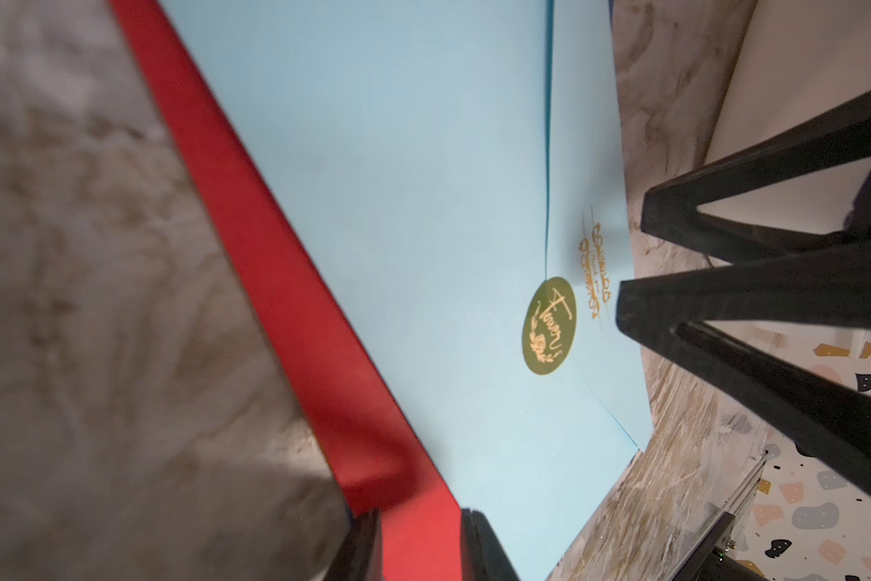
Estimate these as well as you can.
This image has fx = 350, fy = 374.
I need the distance between the fingertips and the light blue envelope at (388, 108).
It measures 3.8 inches.
Where do I need to move, side to side and up and down, to be pointing at the green seal?
Roughly 1.8 inches right and 1.3 inches up.
How far must I push the gripper forward so the fingertips line up with the green seal?
Roughly 2.0 inches.
